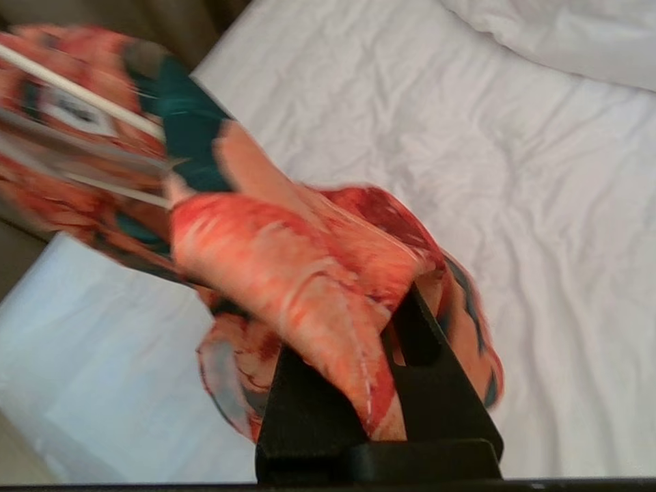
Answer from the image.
From the lens, the surface at (173, 367) is about 695 mm away.
The surface at (281, 78) and the surface at (367, 80) are 178 mm apart.
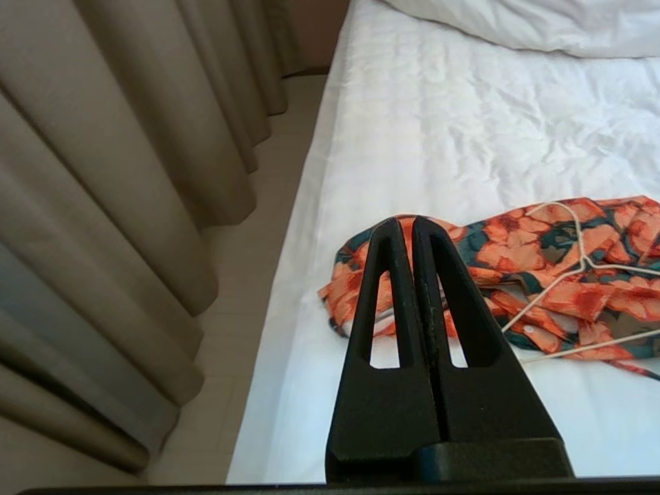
From the lens, the surface at (358, 102) is about 969 mm away.
The surface at (358, 102) and the surface at (368, 30) are 346 mm apart.
